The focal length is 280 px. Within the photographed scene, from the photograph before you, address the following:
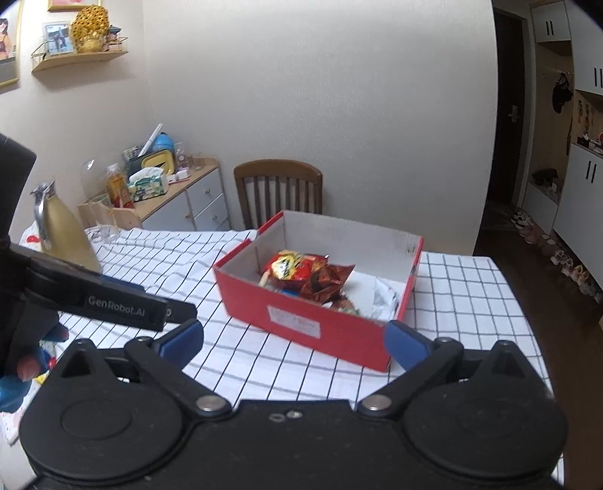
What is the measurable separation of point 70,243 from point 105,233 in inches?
10.18

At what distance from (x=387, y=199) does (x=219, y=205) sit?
0.802 meters

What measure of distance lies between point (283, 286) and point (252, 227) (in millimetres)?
981

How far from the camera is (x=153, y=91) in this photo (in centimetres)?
111.2

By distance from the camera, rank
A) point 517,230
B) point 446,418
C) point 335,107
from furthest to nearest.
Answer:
point 517,230, point 335,107, point 446,418

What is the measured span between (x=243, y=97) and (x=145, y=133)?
532 millimetres

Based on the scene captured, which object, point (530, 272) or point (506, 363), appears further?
point (530, 272)

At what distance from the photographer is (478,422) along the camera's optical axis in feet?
0.142

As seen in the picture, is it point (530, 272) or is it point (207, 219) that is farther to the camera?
point (530, 272)

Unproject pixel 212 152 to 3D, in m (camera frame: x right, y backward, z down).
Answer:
(-0.407, -1.263, -0.509)

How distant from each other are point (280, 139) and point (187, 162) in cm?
45.2

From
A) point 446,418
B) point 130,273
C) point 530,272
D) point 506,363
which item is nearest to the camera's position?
point 446,418

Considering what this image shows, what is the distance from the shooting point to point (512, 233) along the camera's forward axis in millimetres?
1988

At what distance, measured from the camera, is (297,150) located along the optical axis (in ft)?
3.876

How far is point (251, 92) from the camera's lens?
1.065 metres

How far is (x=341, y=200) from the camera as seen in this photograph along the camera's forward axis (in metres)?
1.270

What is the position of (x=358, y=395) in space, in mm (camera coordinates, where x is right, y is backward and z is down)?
(83, -329, 181)

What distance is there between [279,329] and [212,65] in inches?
46.90

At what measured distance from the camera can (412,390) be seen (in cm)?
6.0

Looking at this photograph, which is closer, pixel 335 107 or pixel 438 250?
pixel 335 107

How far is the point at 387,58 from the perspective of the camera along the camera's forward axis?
864 mm

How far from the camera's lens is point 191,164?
1233 mm

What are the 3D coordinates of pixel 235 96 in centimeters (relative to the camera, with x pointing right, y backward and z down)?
(-26.7, -108.4, -71.4)
